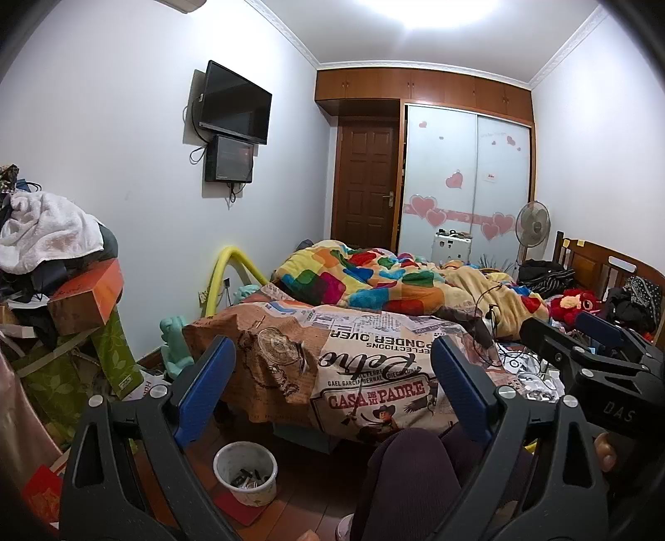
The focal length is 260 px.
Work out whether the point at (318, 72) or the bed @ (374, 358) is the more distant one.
the point at (318, 72)
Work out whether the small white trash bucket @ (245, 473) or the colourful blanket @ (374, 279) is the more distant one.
the colourful blanket
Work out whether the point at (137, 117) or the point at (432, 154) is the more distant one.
the point at (432, 154)
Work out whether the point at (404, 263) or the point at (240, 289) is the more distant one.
the point at (404, 263)
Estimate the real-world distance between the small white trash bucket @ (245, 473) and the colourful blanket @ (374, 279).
1.01 metres
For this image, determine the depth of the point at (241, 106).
1.32 metres
